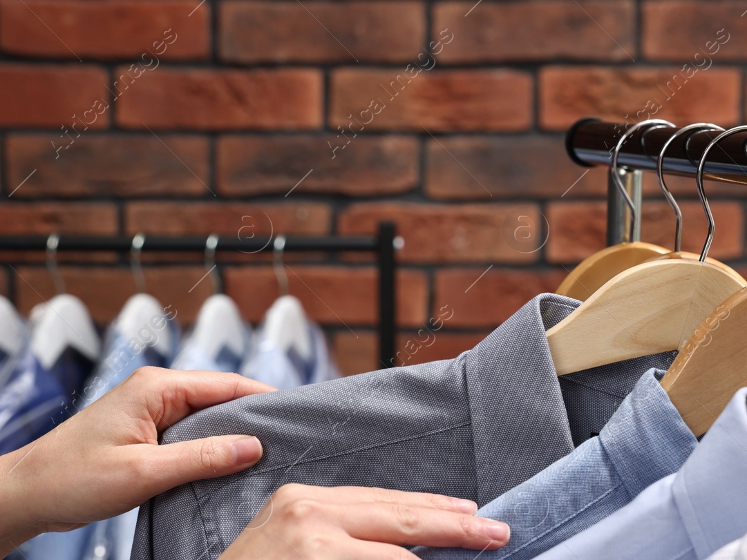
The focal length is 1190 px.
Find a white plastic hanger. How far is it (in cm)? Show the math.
Position in the image: (61, 320)
Edges: (50, 237), (64, 351)
Size in pixels = √((64 − 50)² + (351 − 237)²) = 115 px
True size ≈ 11.7 cm
Depth = focal length × true size ÷ size in pixels = 1190 × 11.7 ÷ 115 = 121.1 cm
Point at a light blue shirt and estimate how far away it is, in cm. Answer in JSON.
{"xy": [64, 554], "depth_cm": 104.2}
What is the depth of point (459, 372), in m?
0.812
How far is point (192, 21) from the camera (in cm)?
145.6
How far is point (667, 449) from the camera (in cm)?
72.3
